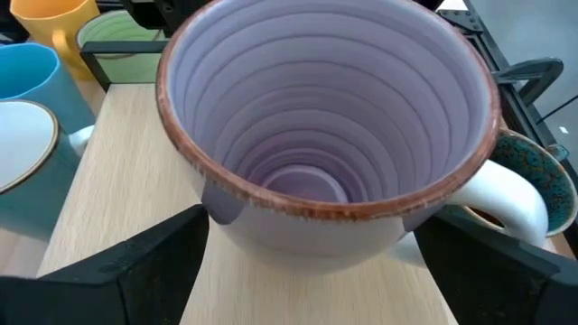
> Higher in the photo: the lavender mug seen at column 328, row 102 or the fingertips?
The lavender mug seen at column 328, row 102 is higher in the photo.
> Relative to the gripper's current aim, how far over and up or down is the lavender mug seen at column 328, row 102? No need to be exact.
In the plane normal to the approach direction, the tool must move to align with the lavender mug by 7 mm to the right and 37 mm up.
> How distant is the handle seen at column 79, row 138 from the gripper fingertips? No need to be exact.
The distance separating the handle seen at column 79, row 138 from the fingertips is 229 mm.
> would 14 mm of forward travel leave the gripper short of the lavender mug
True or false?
true
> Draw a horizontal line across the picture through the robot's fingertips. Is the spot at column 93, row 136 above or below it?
In the picture, the spot at column 93, row 136 is above the robot's fingertips.
